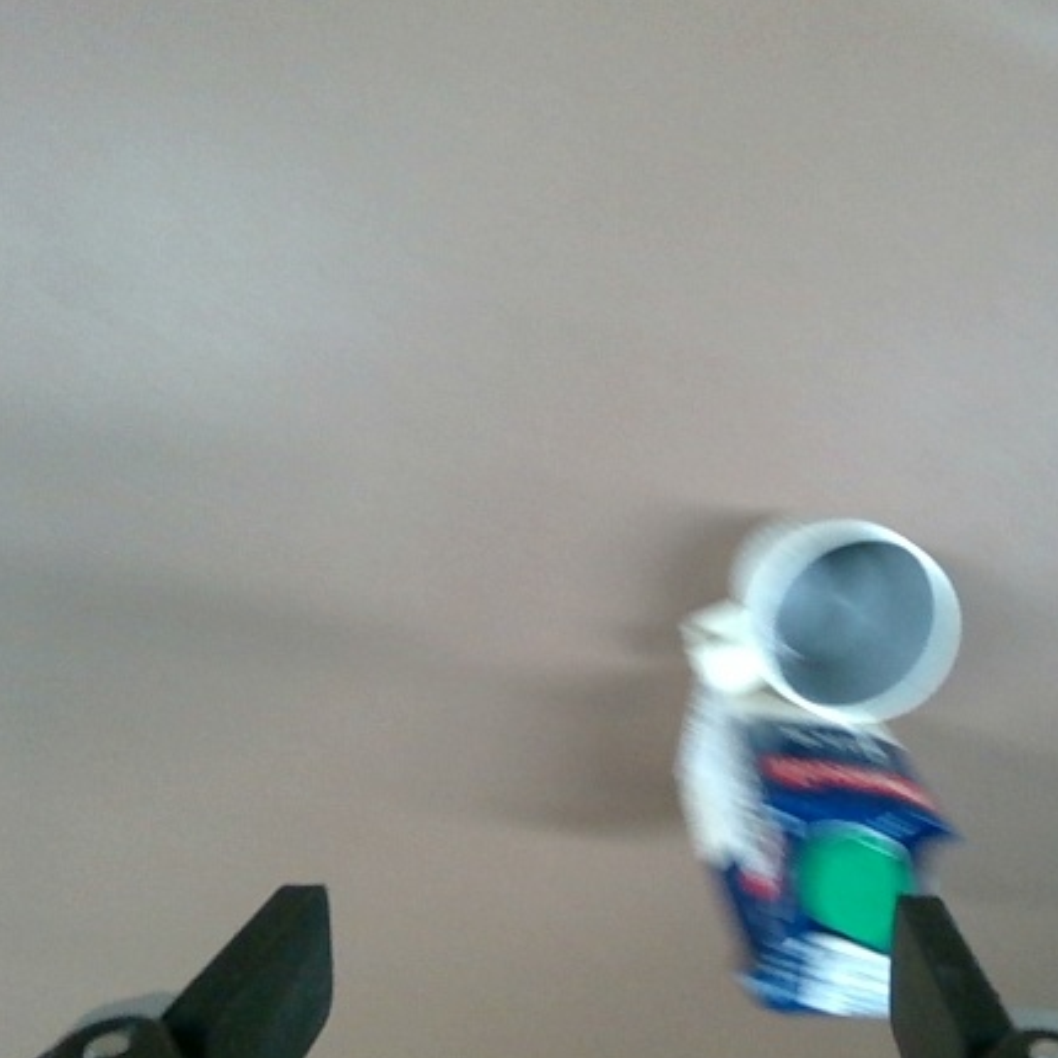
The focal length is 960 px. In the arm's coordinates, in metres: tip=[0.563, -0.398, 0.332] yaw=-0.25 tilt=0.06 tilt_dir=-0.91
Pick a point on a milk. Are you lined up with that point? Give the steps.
Milk: pixel (825, 884)
Where the gripper would land: (622, 628)
Gap right in the image: about 0.068 m
Gap up in the image: about -0.060 m
Image right, in the arm's axes = (cos(yaw), sin(yaw)) = (cos(-0.25), sin(-0.25)) = (0.969, -0.247)
Image up, in the arm's axes = (-sin(yaw), cos(yaw)) = (0.247, 0.969)
Move = gap right * image right + gap up * image up = 0.068 * (0.969, -0.247) + (-0.060) * (0.247, 0.969) = (0.051, -0.075) m
Goal = tip + move = (0.563, -0.398) + (0.051, -0.075) = (0.614, -0.473) m
Distance to move = sqrt(0.051^2 + (-0.075)^2) = 0.091 m
Lined up (within 0.02 m)? 0.091 >= 0.02, so no
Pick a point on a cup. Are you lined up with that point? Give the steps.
Cup: pixel (855, 621)
Where the gripper would land: (622, 628)
Gap right in the image: about 0.122 m
Gap up in the image: about 0.001 m
Image right, in the arm's axes = (cos(yaw), sin(yaw)) = (cos(-0.25), sin(-0.25)) = (0.969, -0.247)
Image up, in the arm's axes = (-sin(yaw), cos(yaw)) = (0.247, 0.969)
Move = gap right * image right + gap up * image up = 0.122 * (0.969, -0.247) + 0.001 * (0.247, 0.969) = (0.118, -0.029) m
Goal = tip + move = (0.563, -0.398) + (0.118, -0.029) = (0.681, -0.427) m
Distance to move = sqrt(0.118^2 + (-0.029)^2) = 0.122 m
Lined up (within 0.02 m)? 0.122 >= 0.02, so no
